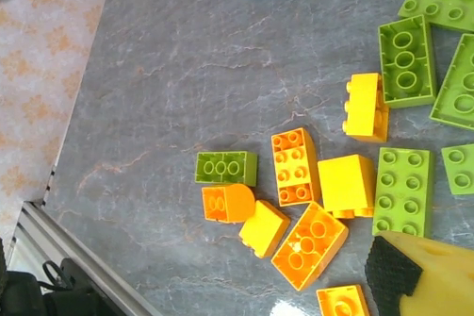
(1) Seen from the camera, does reaching the green lego located at 450,6 from its left put the hand between the small green brick located at 224,168 and the green lego located at 450,6?
Solution: yes
(2) From the camera's viewpoint, on which side of the green lego located at 450,6 is the small green brick located at 224,168 located: right or left?
Solution: left
